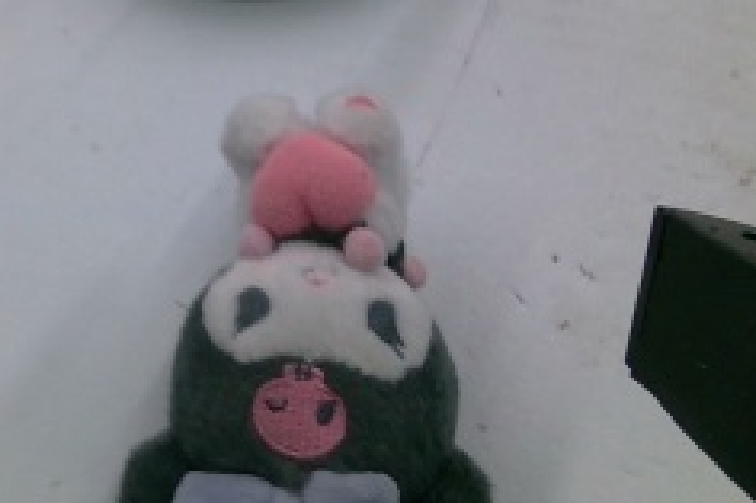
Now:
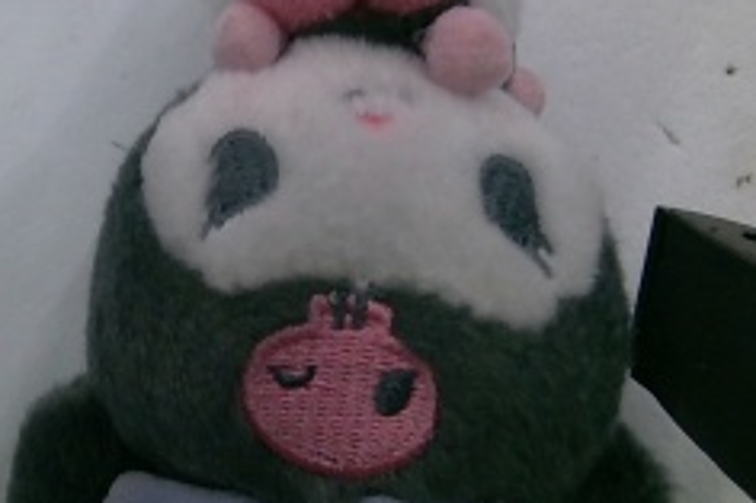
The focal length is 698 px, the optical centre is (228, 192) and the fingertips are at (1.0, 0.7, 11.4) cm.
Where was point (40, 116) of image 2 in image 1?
[128, 284]
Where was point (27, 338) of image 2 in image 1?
[122, 421]
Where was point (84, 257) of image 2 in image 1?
[161, 367]
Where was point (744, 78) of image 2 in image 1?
[564, 263]
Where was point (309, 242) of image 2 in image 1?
[283, 338]
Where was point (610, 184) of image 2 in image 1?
[482, 328]
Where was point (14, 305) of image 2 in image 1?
[112, 401]
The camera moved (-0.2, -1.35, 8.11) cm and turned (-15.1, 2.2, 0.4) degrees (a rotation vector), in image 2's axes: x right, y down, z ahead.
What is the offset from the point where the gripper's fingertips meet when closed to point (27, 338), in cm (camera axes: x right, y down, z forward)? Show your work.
In image 1: (122, 421)
Lens distortion: small
Corrected for the turn = (122, 421) rotated by (15.1, -2.2, -0.4) degrees = (101, 231)
Disparity in y = 231 - 338 = -107 px
Pixels from centre = 231 - 192 = 39 px
Depth = (focal length * move down - pixels from centre * move ahead) / disparity = (698 * (-1.35) - 39 * 8.11) / (-107) = (-942.3 - 316.29) / (-107) = -1258.59 / (-107) = 11.8 cm
Right of the camera = (x - centre x) * depth / focal length = (27 - 228) * 11.8 / 698 = -3.4 cm
Down from the camera = (y - centre y) * depth / focal length = (338 - 192) * 11.8 / 698 = 2.5 cm
From the fingertips = (right, down, depth) - fingertips = (-3.4, 2.5, 11.8) - (1.0, 0.7, 11.4) = (-4.4, 1.8, 0.4) cm
Would closing now pinch that exact spot? maybe
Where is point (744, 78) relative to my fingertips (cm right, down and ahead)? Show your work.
In image 1: (564, 263)
Lens distortion: small
Corrected for the turn = (564, 263) rotated by (15.1, -2.2, -0.4) degrees = (534, 76)
Disparity in x = 534 - 744 = -210 px
Pixels from centre = 534 - 228 = 306 px
Depth = (focal length * move right - pixels from centre * move ahead) / disparity = (698 * (-0.2) - 306 * 8.11) / (-210) = (-139.6 - 2481.66) / (-210) = -2621.26 / (-210) = 12.5 cm
Right of the camera: about 9.4 cm
Down from the camera: about -2.1 cm
From the fingertips = (right, down, depth) - fingertips = (9.4, -2.1, 12.5) - (1.0, 0.7, 11.4) = (8.4, -2.8, 1.1) cm
Would closing now pinch that exact spot? no
